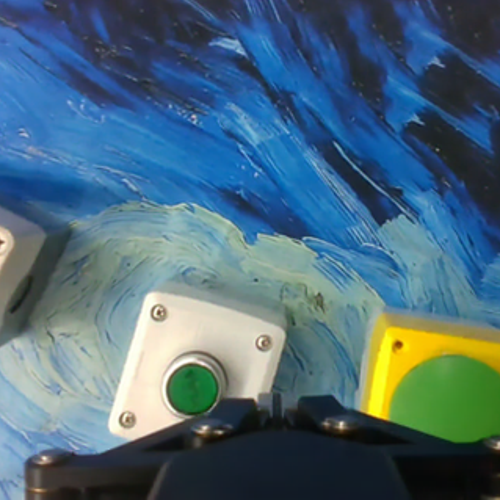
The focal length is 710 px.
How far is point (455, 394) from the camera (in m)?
0.321
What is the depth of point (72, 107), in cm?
40.2
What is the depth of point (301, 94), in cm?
40.2
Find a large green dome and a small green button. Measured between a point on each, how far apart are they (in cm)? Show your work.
Large green dome: at (450, 395), depth ≈ 32.1 cm
Small green button: at (195, 370), depth ≈ 32.2 cm
Gap in the image plane ≈ 11.6 cm
Depth gap = 32.2 - 32.1 = 0.1 cm
Straight-line distance = √(gap in the image plane² + depth gap²) = √(11.6² + 0.1²) = 11.6 cm
